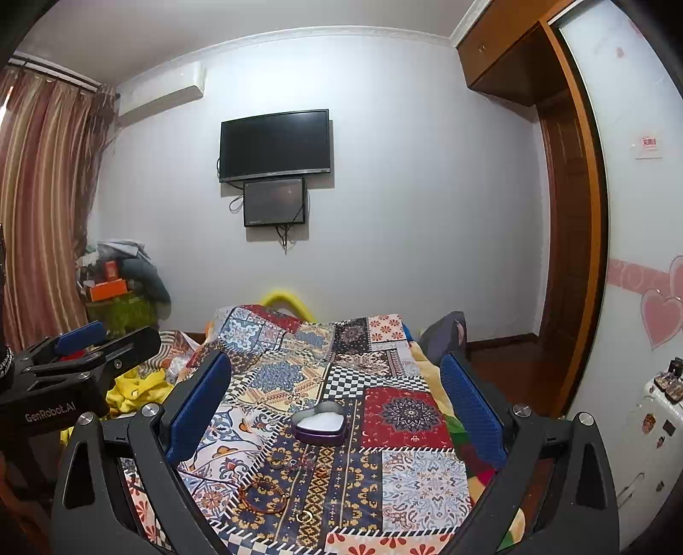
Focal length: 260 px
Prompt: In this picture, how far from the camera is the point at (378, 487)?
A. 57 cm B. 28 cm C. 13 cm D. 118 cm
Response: B

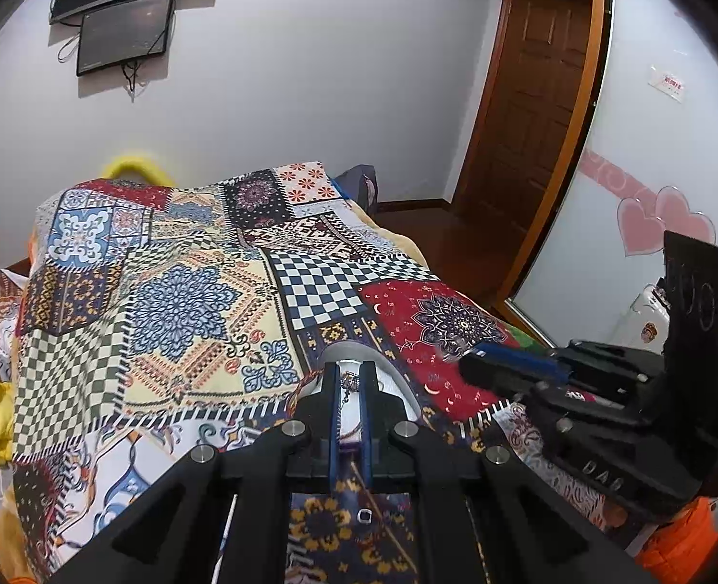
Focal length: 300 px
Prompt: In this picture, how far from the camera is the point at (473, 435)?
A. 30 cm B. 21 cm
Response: B

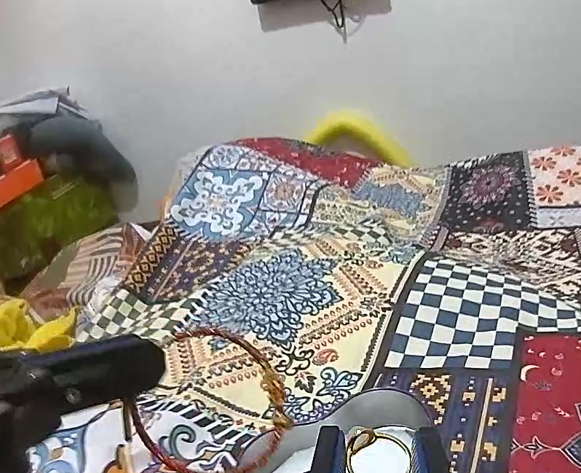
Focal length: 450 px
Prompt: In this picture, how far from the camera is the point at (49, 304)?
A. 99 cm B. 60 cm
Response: A

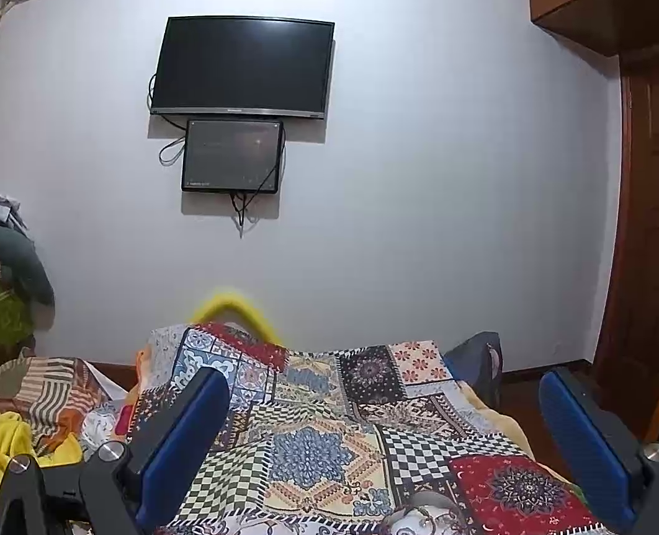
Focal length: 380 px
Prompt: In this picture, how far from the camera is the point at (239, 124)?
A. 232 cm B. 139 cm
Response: B

